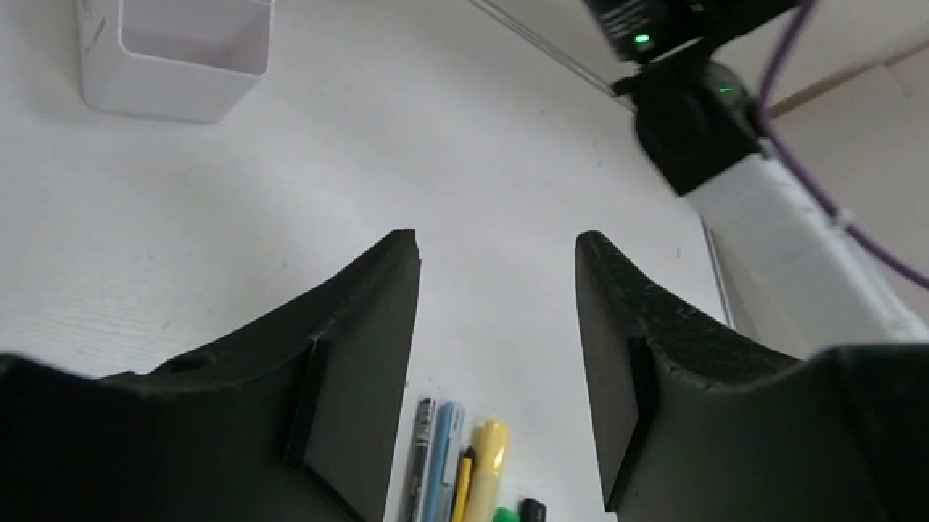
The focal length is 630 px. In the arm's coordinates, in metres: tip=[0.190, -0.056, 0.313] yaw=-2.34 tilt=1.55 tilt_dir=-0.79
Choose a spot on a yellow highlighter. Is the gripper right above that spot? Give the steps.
Yellow highlighter: at (491, 443)
Spot straight below the gripper: (95, 464)
Gap right in the picture: about 0.272 m
Gap up in the picture: about 0.055 m
Picture right, in the arm's axes = (cos(yaw), sin(yaw)) = (cos(-2.34), sin(-2.34)) = (-0.696, -0.718)
Picture up, in the arm's axes = (-sin(yaw), cos(yaw)) = (0.718, -0.696)
Move = gap right * picture right + gap up * picture up = 0.272 * (-0.696, -0.718) + 0.055 * (0.718, -0.696) = (-0.150, -0.234) m
Goal = tip + move = (0.190, -0.056) + (-0.150, -0.234) = (0.040, -0.290) m
Distance to move = sqrt((-0.150)^2 + (-0.234)^2) = 0.278 m
Lined up (within 0.02 m)? 0.278 >= 0.02, so no
